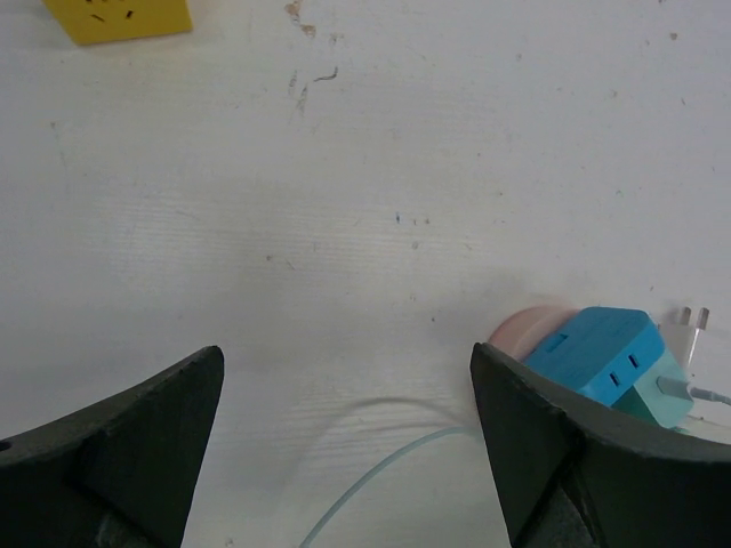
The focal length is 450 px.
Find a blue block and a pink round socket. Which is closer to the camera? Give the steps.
Blue block: pixel (605, 347), depth ≈ 21.9 cm
Pink round socket: pixel (529, 325), depth ≈ 28.2 cm
Depths: 21.9 < 28.2
Closer to the camera: blue block
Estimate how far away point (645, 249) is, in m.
0.306
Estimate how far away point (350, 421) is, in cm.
25.3
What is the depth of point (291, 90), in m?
0.249
